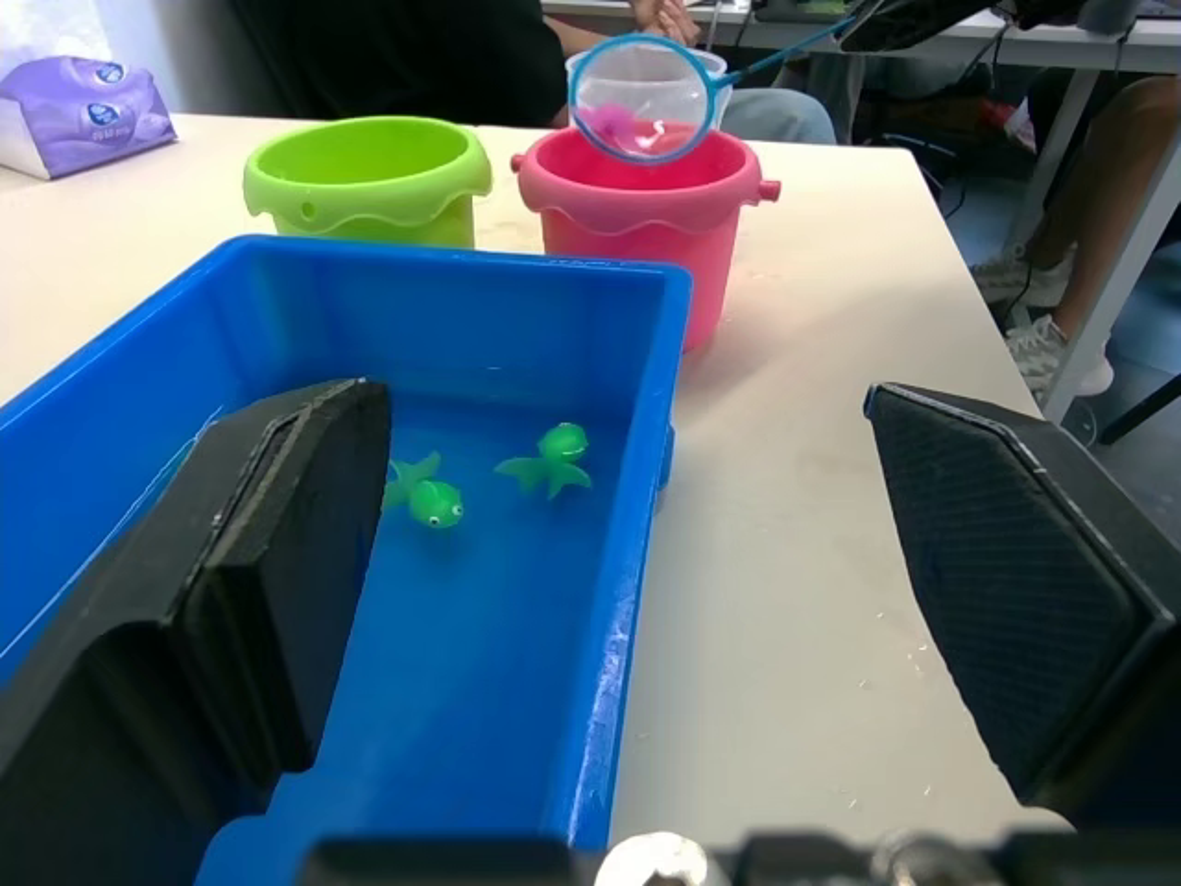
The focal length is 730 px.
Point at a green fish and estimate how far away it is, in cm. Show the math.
Position in the image: (563, 443)
Edge pixels: (522, 490), (588, 446)
Apparent size = √((588 - 522)² + (490 - 446)²) = 79 px
Physical size ≈ 3.1 cm
Distance = focal length × physical size / apparent size = 730 × 3.1 / 79 = 28.6 cm
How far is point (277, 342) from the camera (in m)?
0.32
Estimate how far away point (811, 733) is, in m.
0.21
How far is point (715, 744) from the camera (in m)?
0.21
